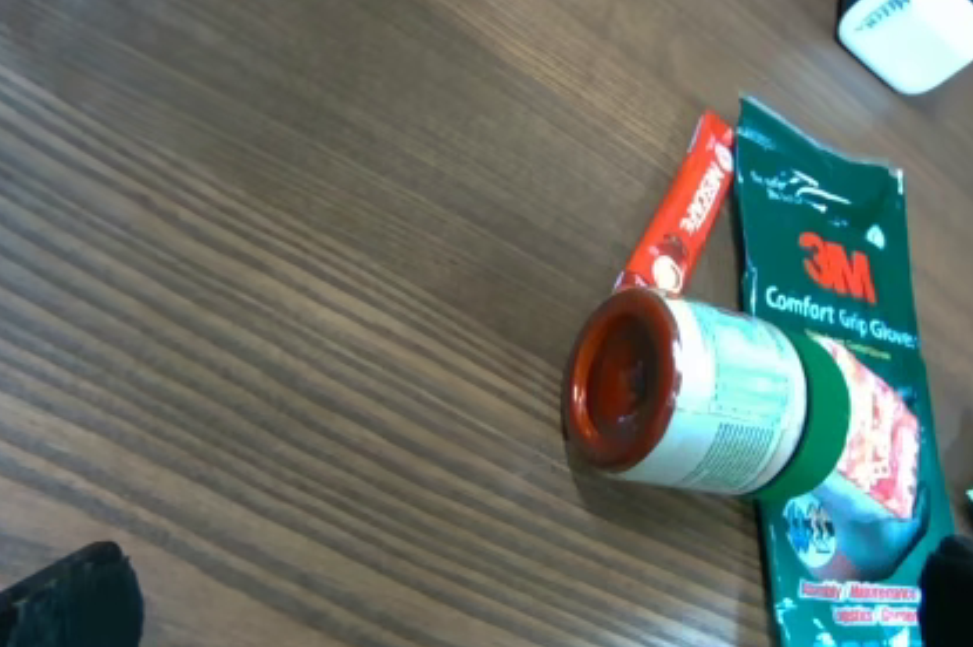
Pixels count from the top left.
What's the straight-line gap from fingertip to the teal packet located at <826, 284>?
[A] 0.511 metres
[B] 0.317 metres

B

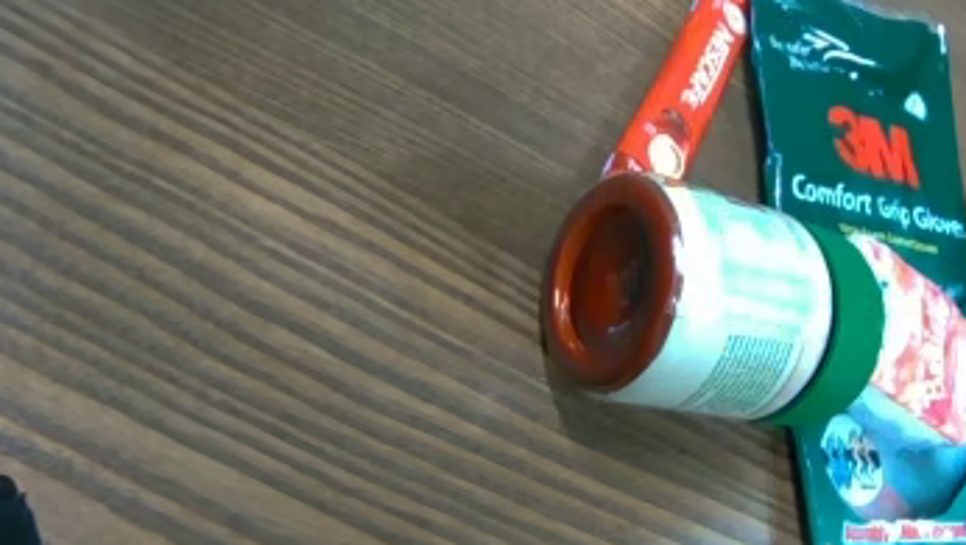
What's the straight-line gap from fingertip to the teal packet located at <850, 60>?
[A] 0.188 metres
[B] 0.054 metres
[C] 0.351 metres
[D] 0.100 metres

C

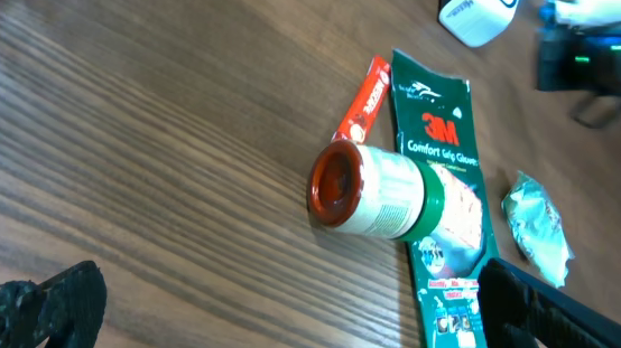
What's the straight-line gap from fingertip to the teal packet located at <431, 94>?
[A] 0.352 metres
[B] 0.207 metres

A

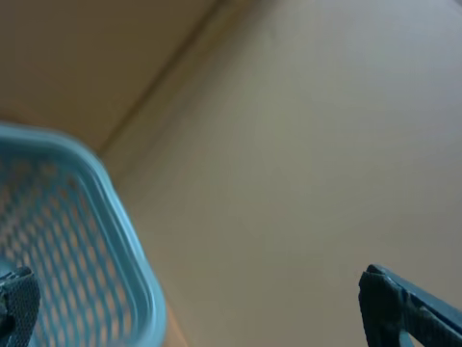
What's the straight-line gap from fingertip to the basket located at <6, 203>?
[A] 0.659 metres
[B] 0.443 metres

B

